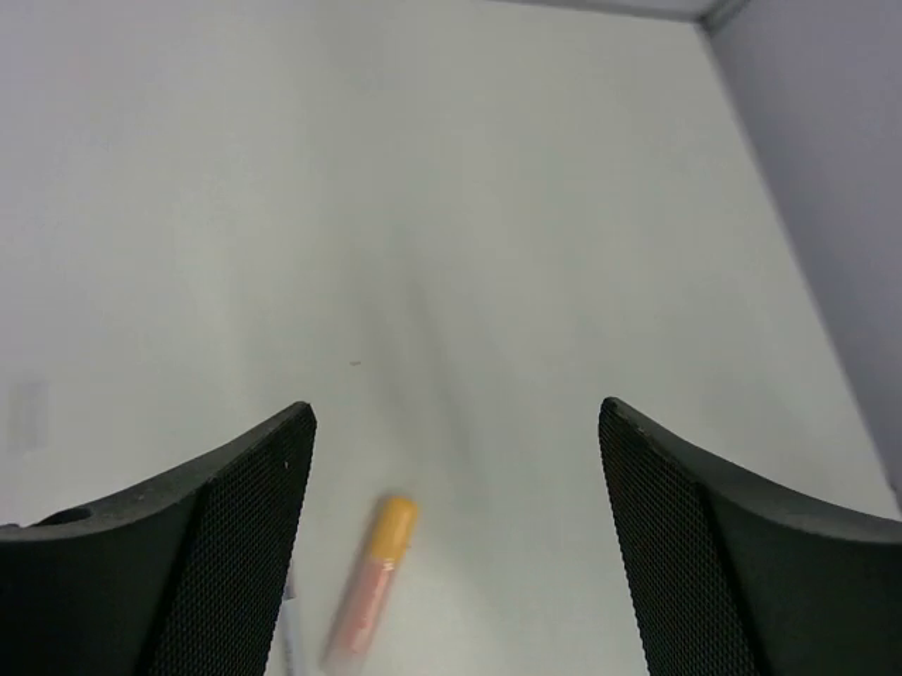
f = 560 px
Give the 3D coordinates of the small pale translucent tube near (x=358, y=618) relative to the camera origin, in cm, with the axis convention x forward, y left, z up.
(35.7, 6.5, -18.1)

